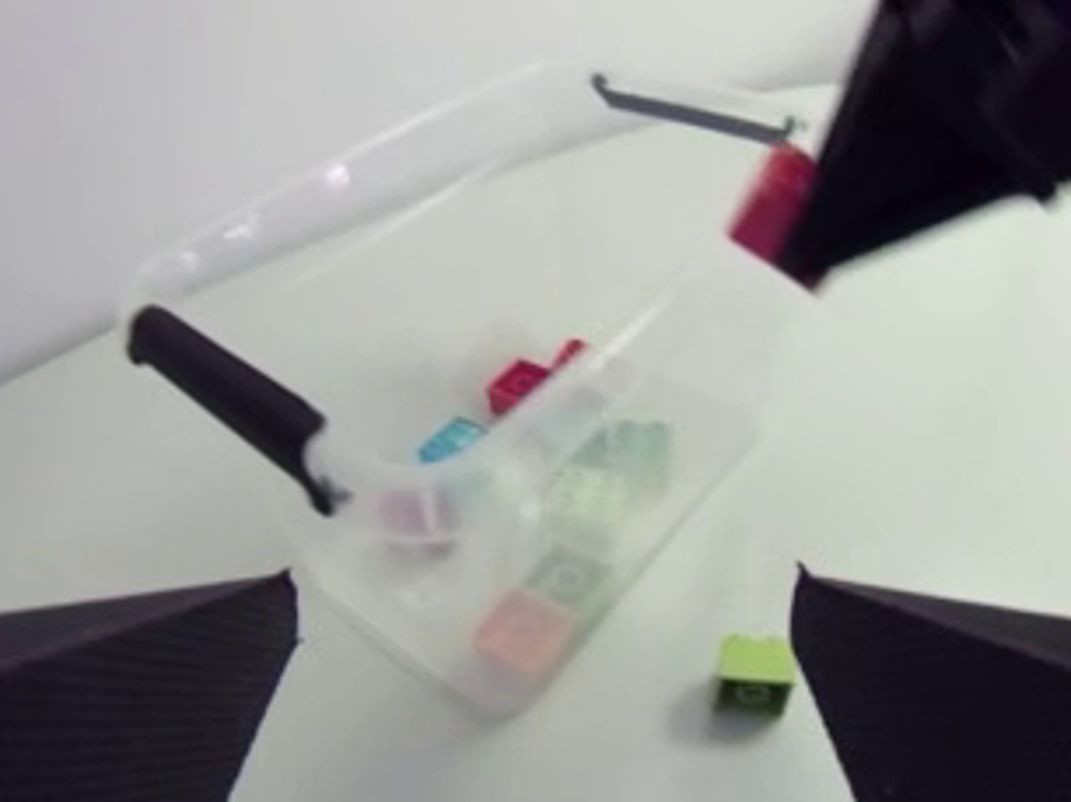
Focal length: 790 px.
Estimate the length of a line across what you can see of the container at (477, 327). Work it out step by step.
Physical size ≈ 24.3 cm
Opposite edges: (330, 162), (713, 484)
Apparent size = √((713 − 330)² + (484 − 162)²) = 500 px
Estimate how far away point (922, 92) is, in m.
0.146
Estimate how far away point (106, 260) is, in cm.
56.5
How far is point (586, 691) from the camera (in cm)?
32.5
